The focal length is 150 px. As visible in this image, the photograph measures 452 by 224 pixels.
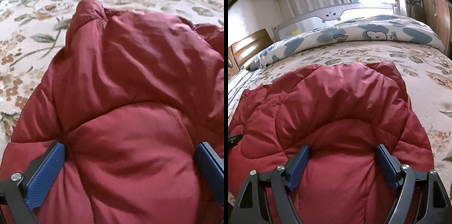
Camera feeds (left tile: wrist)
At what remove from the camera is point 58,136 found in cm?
11.9

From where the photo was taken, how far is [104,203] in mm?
89

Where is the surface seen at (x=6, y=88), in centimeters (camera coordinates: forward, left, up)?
(23.9, 20.0, 3.8)

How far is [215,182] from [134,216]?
0.053m

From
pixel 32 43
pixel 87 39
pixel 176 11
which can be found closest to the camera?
pixel 87 39

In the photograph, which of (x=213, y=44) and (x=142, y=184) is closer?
(x=142, y=184)

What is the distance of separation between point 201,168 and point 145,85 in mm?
74

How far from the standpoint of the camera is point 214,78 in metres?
0.111

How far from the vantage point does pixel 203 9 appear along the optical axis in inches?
13.43

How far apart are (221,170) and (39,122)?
0.134 m

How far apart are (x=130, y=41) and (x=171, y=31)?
1.79 inches

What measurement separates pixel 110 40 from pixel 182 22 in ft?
0.316

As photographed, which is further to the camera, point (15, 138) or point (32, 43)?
point (32, 43)

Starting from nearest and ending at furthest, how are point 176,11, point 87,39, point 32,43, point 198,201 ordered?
1. point 198,201
2. point 87,39
3. point 32,43
4. point 176,11

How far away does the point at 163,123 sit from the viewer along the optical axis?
4.14 inches

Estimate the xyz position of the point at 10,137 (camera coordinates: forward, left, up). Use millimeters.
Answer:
(191, 150, -40)

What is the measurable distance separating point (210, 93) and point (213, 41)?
0.267ft

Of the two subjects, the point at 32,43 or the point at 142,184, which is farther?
the point at 32,43

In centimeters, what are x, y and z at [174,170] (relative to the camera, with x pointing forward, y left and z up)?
(9.2, -4.0, -4.0)

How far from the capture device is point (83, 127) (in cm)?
10.9

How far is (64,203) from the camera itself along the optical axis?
86mm

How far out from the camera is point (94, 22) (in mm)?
142

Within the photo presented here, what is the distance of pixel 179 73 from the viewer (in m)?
0.116
